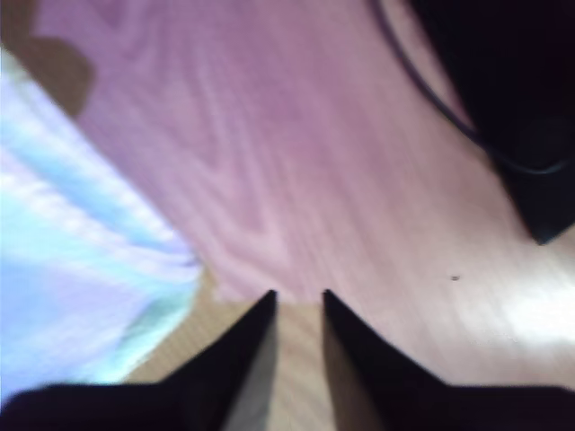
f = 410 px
farther from lens, point <548, 128> or point <334, 178> ... Point <548, 128>
farther target (point <426, 378>, point <277, 190>) ... Point <277, 190>
range offset point <388, 193> behind point <53, 370> ... 7.8 cm
viewer distance to point <286, 67> ... 21.0 cm
3D distance between point <426, 378> and point <277, 190> ... 12.6 cm
point-to-point distance point <286, 67>–point <334, 178> ... 6.3 cm
